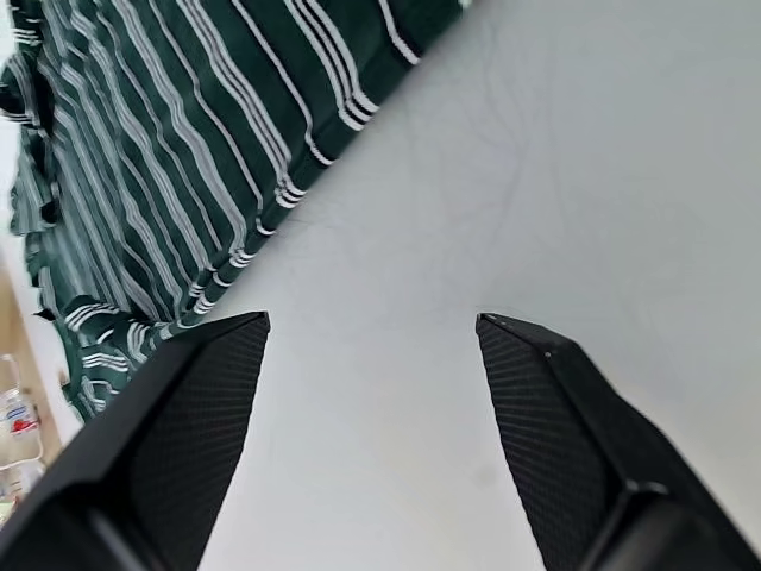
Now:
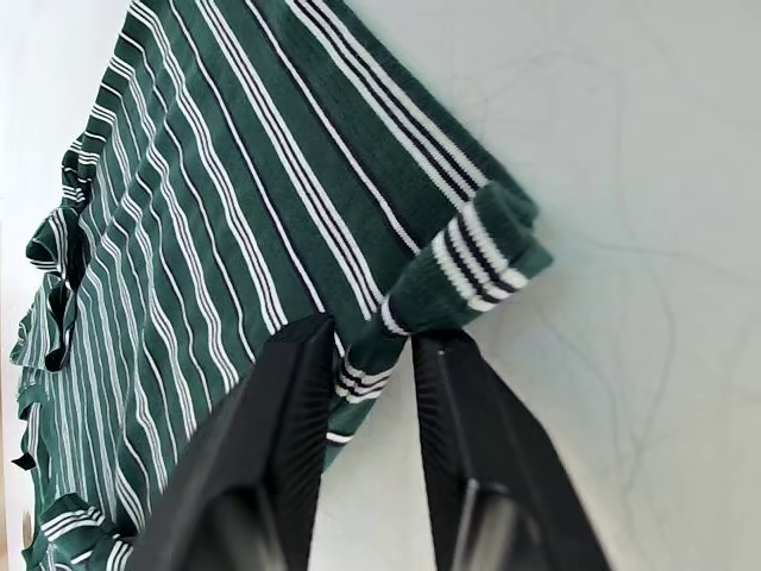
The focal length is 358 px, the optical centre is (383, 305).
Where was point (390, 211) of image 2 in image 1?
out of view
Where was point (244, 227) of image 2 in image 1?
[202, 17]
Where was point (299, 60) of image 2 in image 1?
out of view
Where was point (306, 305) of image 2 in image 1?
[261, 65]
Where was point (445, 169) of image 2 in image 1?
out of view
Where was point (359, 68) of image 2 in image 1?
out of view
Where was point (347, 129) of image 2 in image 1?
out of view
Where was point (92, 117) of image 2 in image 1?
out of view
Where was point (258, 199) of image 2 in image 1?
out of view
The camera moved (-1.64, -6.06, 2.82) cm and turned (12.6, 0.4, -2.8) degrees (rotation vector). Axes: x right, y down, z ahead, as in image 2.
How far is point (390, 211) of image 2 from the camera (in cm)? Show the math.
Match in image 1: out of view, so can't triangulate
Depth by eye ≈ 10.5 cm
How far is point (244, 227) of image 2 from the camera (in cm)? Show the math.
Match in image 1: (202, 17)
Lens distortion: small
Without the rotation = (202, 17) rotated by (-12.6, -0.4, 2.8) degrees = (234, 121)
Parallax in y = 121 − 227 = -106 px
Pixels from centre = 121 − 305 = -184 px
Depth = (focal length × move down − pixels from centre × move ahead) ÷ parallax = (358 × (-6.06) − (-184) × 2.82) ÷ (-106) = (-2169.48 − (-518.88)) ÷ (-106) = -1650.6 ÷ (-106) = 15.6 cm
